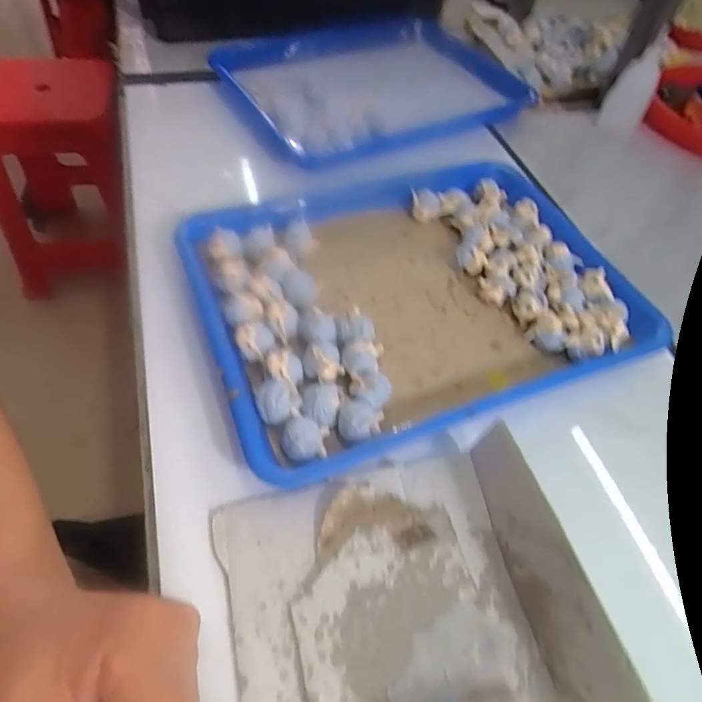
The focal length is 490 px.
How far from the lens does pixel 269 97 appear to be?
55.5 centimetres

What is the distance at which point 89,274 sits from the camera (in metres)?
1.39

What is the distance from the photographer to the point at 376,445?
30.2cm

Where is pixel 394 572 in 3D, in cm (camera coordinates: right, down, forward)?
(2.4, 12.5, 27.8)

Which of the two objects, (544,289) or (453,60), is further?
(453,60)

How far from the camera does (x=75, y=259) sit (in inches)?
54.81

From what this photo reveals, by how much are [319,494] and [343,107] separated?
0.48m

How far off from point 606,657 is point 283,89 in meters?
0.59

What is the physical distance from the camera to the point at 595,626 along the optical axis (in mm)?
232

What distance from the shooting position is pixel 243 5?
2.430 ft

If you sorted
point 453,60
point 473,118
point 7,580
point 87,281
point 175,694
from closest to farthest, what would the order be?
1. point 175,694
2. point 7,580
3. point 473,118
4. point 453,60
5. point 87,281

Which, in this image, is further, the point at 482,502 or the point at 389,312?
the point at 389,312

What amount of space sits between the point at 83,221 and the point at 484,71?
132.9 centimetres

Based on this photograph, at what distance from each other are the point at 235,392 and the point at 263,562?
3.99 inches

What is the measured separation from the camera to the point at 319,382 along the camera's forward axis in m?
0.33

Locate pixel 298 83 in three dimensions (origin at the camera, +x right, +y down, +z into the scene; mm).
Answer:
(-60, -306, 564)

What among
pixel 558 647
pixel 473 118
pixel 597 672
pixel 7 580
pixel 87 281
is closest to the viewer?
pixel 7 580

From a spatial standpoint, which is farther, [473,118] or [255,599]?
[473,118]

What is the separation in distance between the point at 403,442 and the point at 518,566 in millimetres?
94

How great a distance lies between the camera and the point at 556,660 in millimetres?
253

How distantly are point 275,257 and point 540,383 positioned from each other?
218 millimetres

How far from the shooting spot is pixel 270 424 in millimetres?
315

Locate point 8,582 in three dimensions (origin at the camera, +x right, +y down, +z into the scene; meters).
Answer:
(-0.140, 0.094, 0.201)
